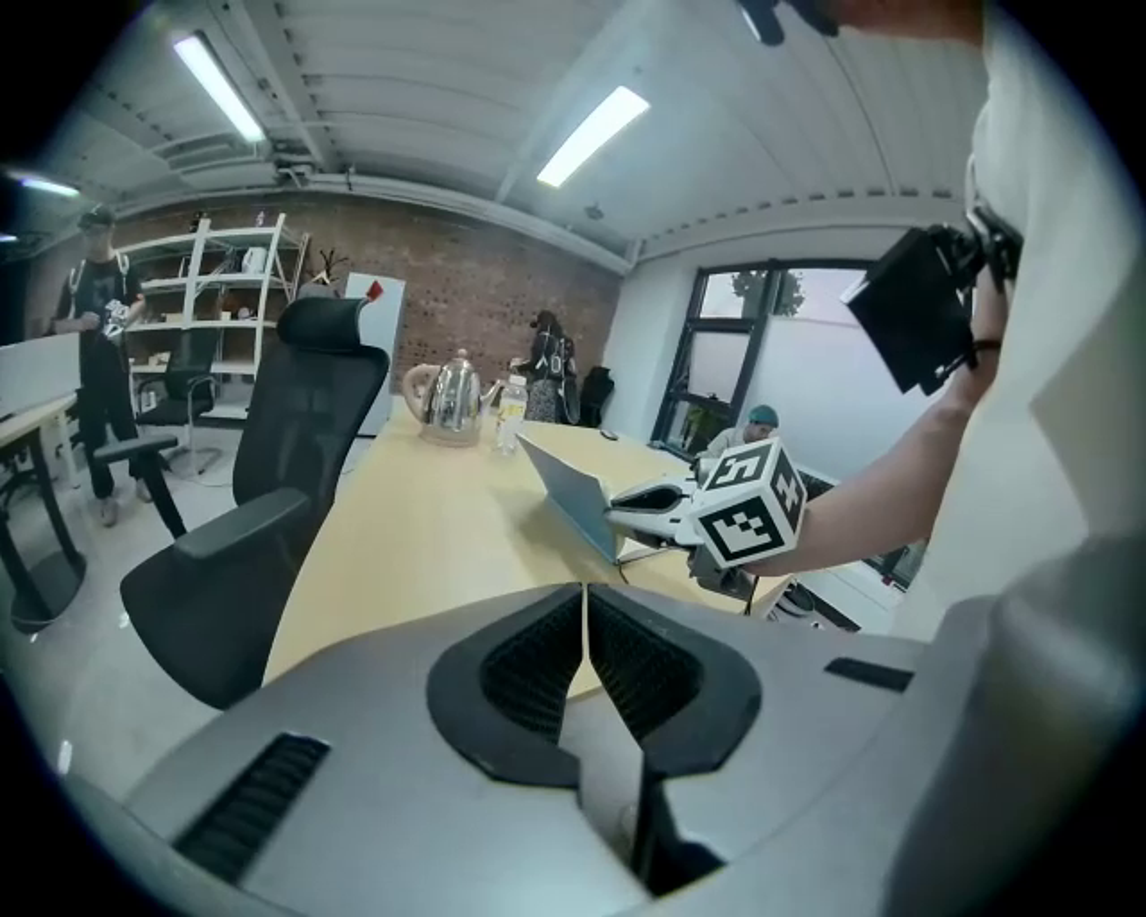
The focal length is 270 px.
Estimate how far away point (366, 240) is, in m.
2.000
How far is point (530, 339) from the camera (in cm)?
329.4
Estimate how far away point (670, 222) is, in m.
2.461
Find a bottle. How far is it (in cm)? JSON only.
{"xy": [511, 412], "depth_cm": 64.4}
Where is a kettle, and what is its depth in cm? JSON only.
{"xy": [452, 402], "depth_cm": 63.1}
